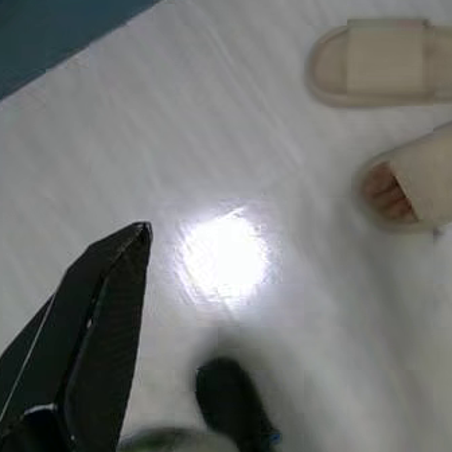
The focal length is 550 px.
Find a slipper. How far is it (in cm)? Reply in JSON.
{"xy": [370, 62], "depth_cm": 62.3}
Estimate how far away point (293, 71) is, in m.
0.65
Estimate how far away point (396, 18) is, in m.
0.65
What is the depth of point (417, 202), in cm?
55.9
